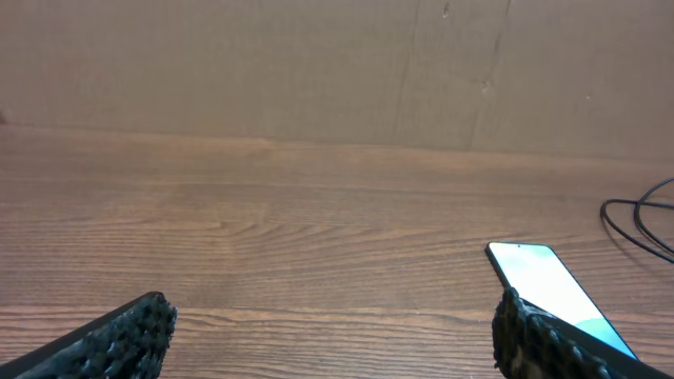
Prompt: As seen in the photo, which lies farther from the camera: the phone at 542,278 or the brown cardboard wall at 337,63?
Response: the brown cardboard wall

